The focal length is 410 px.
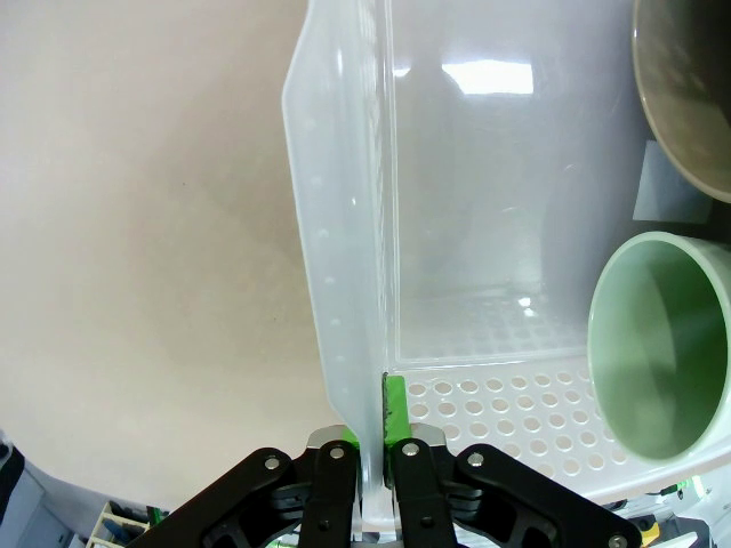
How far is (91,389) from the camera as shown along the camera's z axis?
24.8 centimetres

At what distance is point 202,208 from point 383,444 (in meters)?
0.124

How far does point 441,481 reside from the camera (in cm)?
9.2

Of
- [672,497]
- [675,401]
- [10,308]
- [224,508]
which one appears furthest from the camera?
[672,497]

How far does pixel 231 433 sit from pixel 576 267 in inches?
9.07

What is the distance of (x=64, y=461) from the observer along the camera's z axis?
0.326 metres

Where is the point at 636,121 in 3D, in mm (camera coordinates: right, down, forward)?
(121, -70, 147)

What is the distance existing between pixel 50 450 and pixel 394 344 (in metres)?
0.391

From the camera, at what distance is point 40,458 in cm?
33.8

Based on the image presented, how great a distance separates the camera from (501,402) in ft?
0.654

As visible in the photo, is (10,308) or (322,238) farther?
(10,308)

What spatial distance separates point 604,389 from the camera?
0.556 feet

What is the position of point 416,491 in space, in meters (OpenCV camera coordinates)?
(0.012, 0.048, 0.085)

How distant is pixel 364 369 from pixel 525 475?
48 millimetres

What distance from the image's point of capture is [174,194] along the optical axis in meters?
0.167

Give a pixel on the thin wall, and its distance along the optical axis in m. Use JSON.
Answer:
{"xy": [343, 285], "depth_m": 0.087}

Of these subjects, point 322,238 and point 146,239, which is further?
point 146,239

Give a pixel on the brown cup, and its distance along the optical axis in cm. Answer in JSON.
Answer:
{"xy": [690, 91], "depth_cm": 13.4}

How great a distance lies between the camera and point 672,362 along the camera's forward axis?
16.0 centimetres
